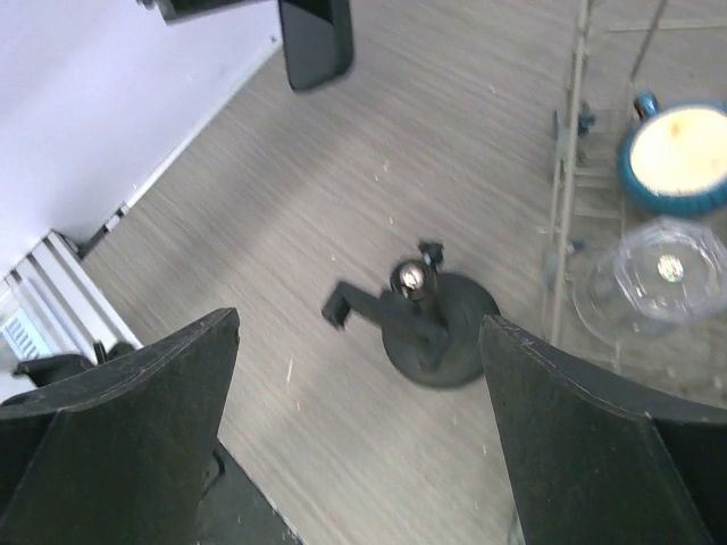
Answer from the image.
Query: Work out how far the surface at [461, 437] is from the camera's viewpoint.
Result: About 15.5 in.
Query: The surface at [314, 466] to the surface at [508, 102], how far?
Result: 16.7 in or so.
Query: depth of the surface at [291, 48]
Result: It's roughly 11.2 in from the lens.
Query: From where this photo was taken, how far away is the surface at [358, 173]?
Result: The depth is 19.7 in.
